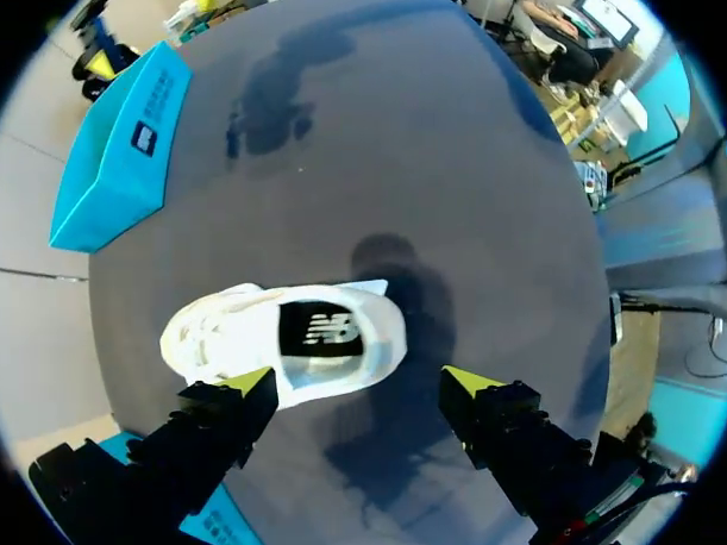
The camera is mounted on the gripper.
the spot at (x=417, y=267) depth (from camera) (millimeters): 263
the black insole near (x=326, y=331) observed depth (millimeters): 223
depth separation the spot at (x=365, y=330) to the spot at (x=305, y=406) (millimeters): 98
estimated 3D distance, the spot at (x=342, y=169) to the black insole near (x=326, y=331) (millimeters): 184
